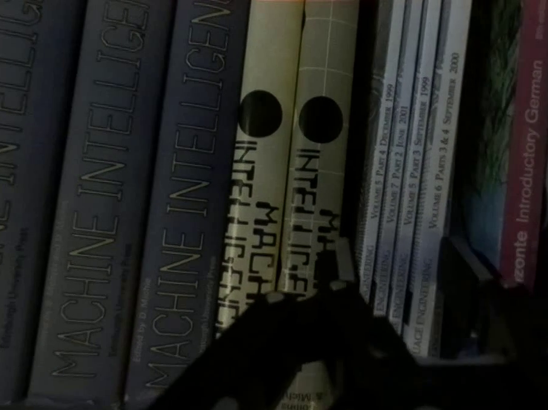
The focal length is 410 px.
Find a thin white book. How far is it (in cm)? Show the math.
Position in the image: (423, 325)
Opposite edges: (421, 175), (452, 178)
Size in pixels = √((452 - 421)² + (178 - 175)²) = 31 px
Physical size ≈ 1.2 cm
Depth = focal length × physical size / size in pixels = 410 × 1.2 / 31 = 15.9 cm
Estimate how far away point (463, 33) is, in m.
0.175
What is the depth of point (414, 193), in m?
0.178
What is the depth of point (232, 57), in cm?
20.6
